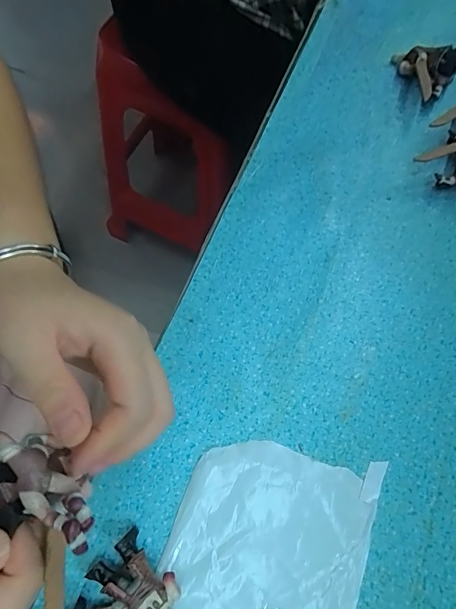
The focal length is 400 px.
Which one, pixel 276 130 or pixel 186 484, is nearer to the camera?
pixel 186 484

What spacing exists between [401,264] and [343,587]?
240 millimetres

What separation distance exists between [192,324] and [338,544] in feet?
0.581

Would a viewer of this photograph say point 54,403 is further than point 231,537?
No

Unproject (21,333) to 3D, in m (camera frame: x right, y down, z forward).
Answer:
(-0.091, 0.016, 0.176)

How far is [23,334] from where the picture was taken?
176 millimetres

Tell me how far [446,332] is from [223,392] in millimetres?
174

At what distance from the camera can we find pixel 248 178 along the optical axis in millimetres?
361

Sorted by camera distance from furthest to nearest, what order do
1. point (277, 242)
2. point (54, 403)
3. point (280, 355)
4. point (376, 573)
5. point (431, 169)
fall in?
1. point (431, 169)
2. point (277, 242)
3. point (280, 355)
4. point (376, 573)
5. point (54, 403)

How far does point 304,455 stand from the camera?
0.247 metres

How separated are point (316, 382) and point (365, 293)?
0.083 m

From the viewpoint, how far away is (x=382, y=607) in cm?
20.3

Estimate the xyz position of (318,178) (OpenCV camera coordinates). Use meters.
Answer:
(0.075, -0.095, 0.361)

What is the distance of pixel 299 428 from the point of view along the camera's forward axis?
25.6cm

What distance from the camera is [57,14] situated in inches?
68.45

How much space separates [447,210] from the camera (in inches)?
13.99

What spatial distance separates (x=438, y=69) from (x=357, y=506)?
0.380 meters

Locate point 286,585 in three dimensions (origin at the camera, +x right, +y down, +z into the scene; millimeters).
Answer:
(36, 170, 207)

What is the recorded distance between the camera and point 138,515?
8.86 inches

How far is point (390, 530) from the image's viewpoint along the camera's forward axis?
0.741 feet

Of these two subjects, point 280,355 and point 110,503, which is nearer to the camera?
point 110,503

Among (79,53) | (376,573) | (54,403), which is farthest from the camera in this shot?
(79,53)

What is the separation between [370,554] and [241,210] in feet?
0.881
